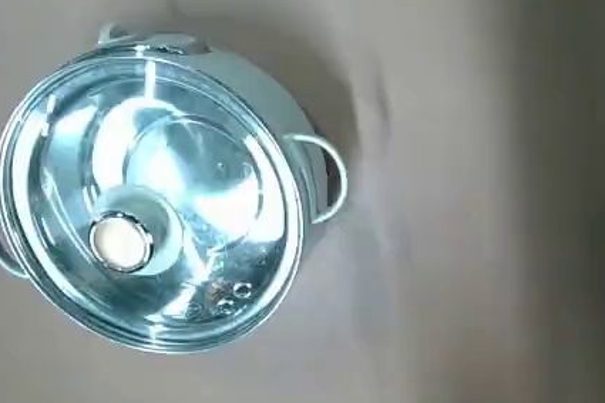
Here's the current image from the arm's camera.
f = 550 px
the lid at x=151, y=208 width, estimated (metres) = 0.23
